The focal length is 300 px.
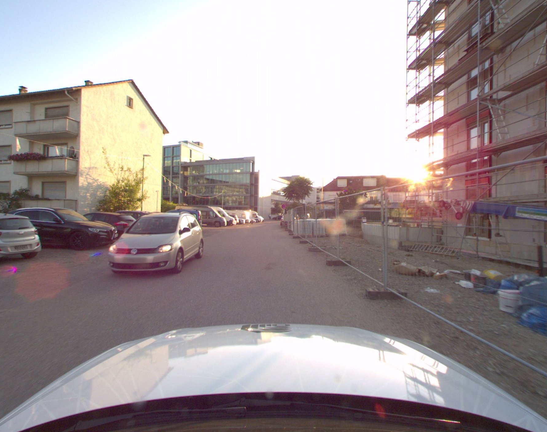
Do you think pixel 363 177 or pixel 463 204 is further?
pixel 363 177

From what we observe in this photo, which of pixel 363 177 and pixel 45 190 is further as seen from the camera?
pixel 363 177

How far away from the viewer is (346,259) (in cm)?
897

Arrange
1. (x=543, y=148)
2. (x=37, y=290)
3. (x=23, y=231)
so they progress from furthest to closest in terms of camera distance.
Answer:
(x=543, y=148), (x=23, y=231), (x=37, y=290)

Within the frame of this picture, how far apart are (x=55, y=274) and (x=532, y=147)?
1566cm

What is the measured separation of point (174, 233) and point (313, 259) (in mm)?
4457

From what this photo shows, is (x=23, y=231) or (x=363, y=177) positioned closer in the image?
(x=23, y=231)

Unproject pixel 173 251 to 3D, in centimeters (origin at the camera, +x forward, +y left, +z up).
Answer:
(760, 257, -90)

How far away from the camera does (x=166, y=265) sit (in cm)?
744

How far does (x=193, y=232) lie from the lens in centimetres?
911

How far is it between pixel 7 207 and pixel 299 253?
23.8 m

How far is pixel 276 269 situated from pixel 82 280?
15.5ft

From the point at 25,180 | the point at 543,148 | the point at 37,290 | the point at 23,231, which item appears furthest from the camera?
the point at 25,180

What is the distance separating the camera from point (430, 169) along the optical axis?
16488 millimetres

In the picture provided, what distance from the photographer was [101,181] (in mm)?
22411

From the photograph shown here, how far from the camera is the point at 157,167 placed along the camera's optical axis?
2934 cm

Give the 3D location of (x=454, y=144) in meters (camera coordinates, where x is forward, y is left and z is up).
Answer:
(15.38, -9.07, 3.54)

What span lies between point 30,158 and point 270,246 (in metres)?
18.3

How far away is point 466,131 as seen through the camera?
573 inches

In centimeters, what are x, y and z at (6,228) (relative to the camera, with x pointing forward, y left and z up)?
(863, 798, -38)

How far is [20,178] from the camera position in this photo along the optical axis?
21831mm

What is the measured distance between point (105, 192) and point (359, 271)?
874 inches

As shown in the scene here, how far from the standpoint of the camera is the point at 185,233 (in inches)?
335
